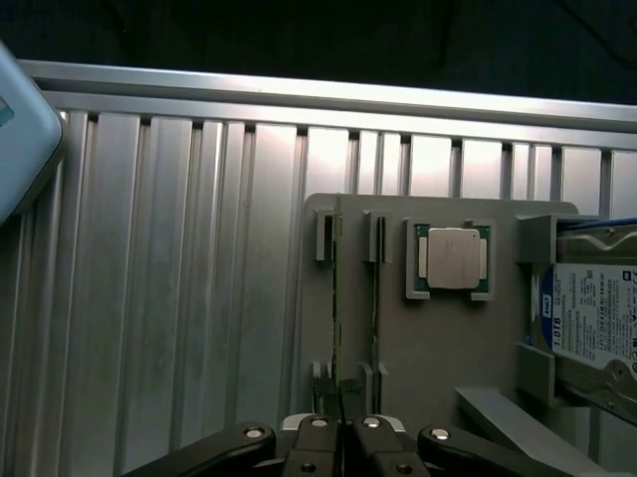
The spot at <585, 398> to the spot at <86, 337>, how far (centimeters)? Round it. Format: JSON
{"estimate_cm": 33}
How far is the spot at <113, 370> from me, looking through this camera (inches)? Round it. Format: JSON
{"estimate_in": 11}
